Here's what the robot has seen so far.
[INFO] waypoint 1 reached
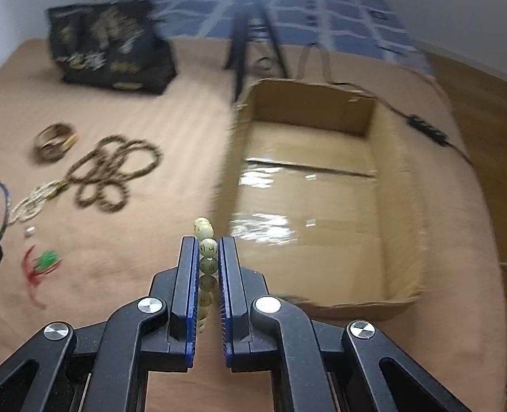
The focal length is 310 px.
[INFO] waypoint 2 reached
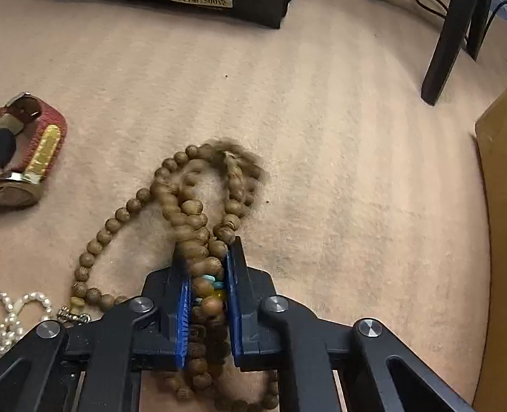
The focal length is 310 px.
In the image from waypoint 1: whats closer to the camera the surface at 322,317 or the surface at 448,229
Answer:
the surface at 322,317
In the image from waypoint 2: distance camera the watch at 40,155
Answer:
4.4 inches
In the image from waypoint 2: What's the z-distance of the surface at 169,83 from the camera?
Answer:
6.1 inches
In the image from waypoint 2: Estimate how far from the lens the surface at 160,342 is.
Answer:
2.8 inches
